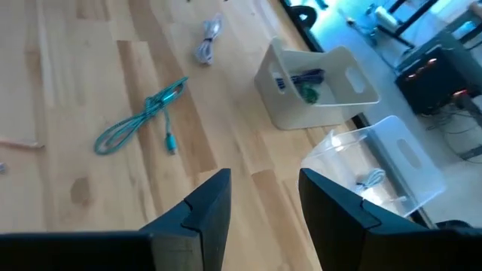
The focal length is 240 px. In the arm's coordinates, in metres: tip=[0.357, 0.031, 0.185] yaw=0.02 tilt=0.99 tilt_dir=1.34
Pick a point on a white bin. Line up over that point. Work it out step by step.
White bin: at (347, 91)
Spot straight below the gripper: (191, 247)
Gap right in the picture ≈ 0.266 m
Gap up in the picture ≈ 0.294 m
Picture right, in the arm's axes = (cos(yaw), sin(yaw)) = (cos(0.02), sin(0.02)) = (1.000, 0.020)
Picture up, in the arm's axes = (-sin(yaw), cos(yaw)) = (-0.020, 1.000)
Move = gap right × picture right + gap up × picture up = 0.266 × (1.000, 0.020) + 0.294 × (-0.020, 1.000) = (0.260, 0.299) m
Target = tip + move = (0.357, 0.031) + (0.260, 0.299) = (0.617, 0.330) m
Length of the move = √(0.260² + 0.299²) = 0.396 m
Lined up before the move (within 0.02 m)? 0.396 ≥ 0.02, so no
